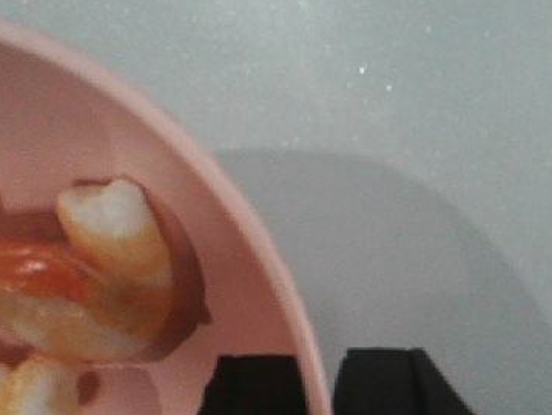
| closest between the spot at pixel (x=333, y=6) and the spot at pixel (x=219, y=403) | The spot at pixel (x=219, y=403) |
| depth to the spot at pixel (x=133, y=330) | 154 mm |
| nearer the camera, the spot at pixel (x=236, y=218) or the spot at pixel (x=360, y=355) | The spot at pixel (x=360, y=355) |
